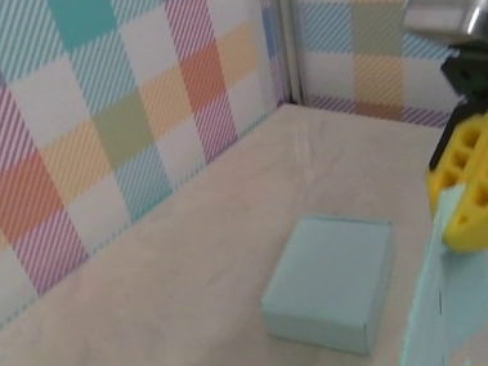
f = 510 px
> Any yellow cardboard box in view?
Nope
